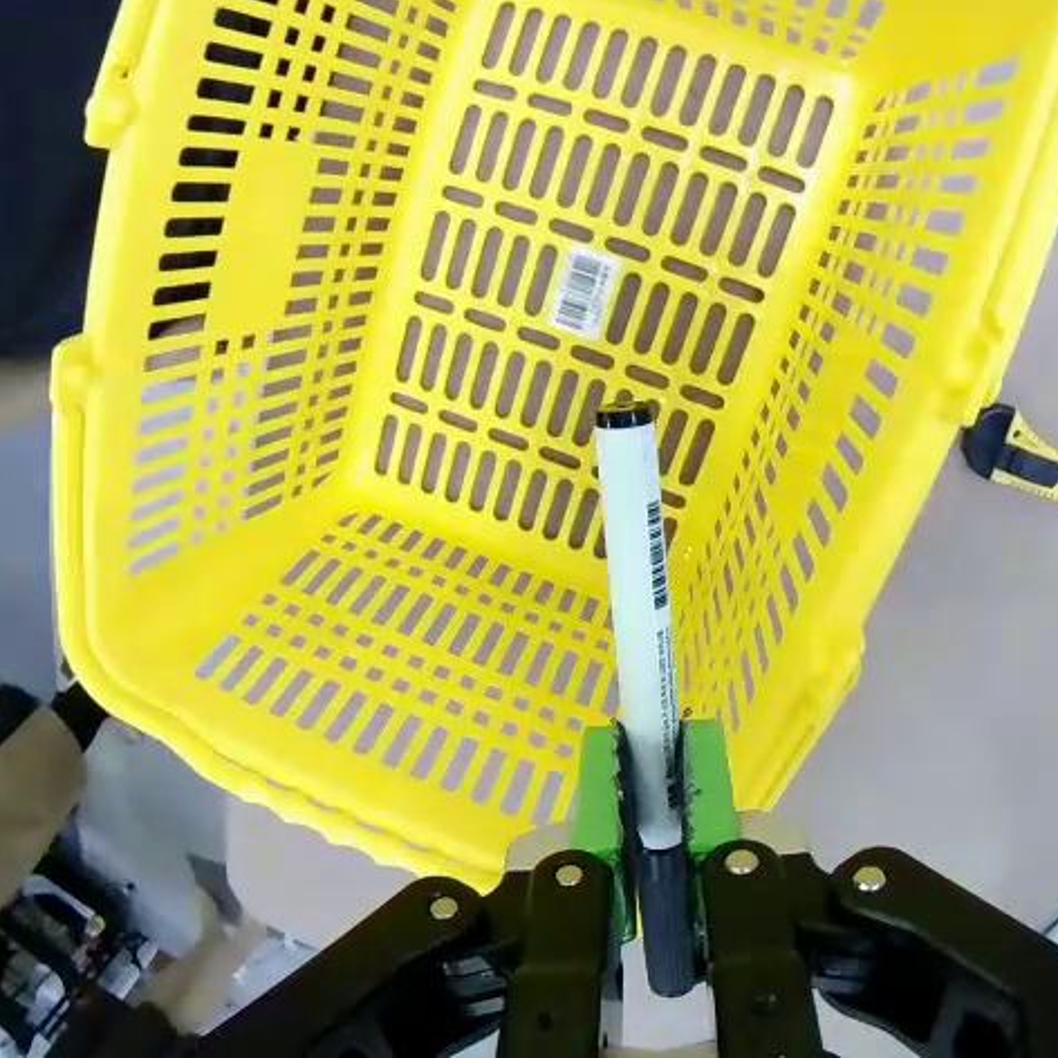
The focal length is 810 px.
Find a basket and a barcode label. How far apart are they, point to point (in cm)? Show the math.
Basket: pixel (420, 218), depth ≈ 36.4 cm
Barcode label: pixel (590, 274), depth ≈ 36.3 cm
Gap across the image ≈ 8.8 cm
Depth gap = 36.4 − 36.3 = 0.1 cm
Straight-line distance = √(gap across the image² + depth gap²) = √(8.8² + 0.1²) = 8.8 cm
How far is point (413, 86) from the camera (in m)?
0.315
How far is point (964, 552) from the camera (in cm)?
39.0
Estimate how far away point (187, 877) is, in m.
1.971
